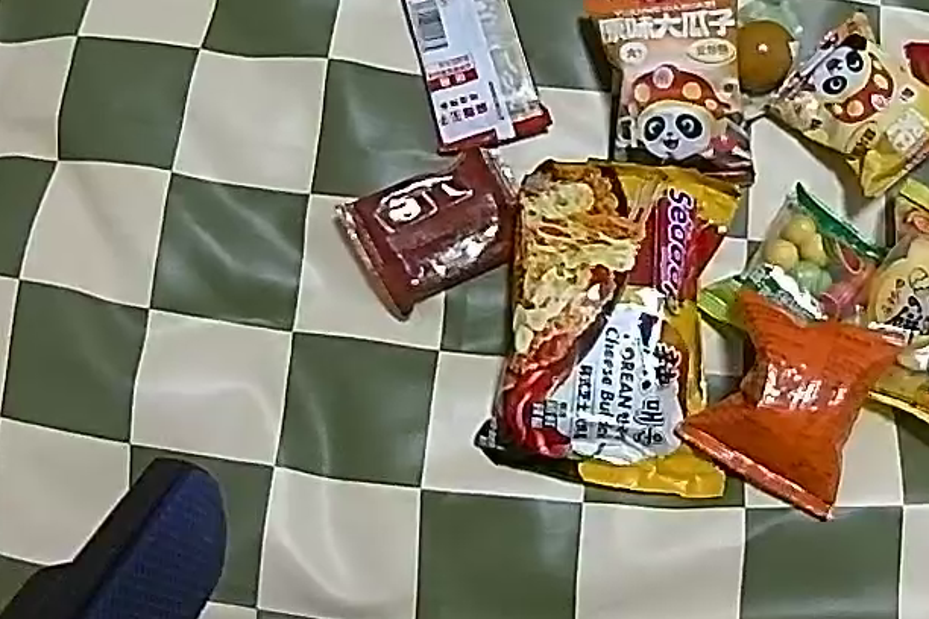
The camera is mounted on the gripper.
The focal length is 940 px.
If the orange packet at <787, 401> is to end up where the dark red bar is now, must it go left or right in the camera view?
Left
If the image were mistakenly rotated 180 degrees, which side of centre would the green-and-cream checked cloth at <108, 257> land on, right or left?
Right
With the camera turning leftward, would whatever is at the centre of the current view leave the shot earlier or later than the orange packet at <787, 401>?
Later
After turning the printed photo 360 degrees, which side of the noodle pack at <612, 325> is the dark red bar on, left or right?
Left
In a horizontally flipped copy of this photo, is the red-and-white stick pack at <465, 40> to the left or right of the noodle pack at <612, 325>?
Right
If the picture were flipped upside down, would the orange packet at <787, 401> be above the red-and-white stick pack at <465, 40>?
Yes
